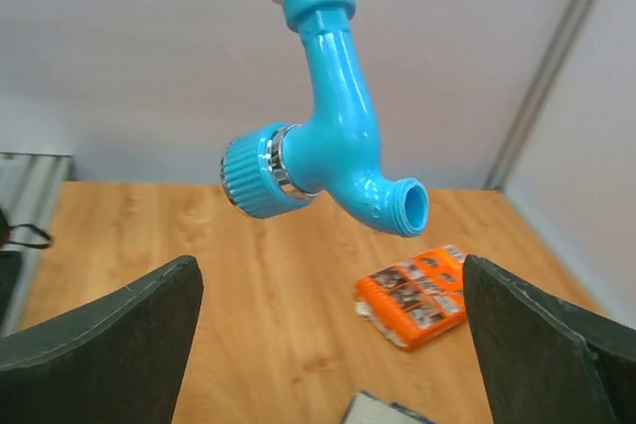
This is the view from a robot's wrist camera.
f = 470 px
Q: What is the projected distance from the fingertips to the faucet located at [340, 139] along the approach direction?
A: about 43 millimeters
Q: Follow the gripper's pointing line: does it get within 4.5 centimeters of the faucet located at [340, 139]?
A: yes
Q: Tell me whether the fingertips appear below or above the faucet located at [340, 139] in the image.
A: below
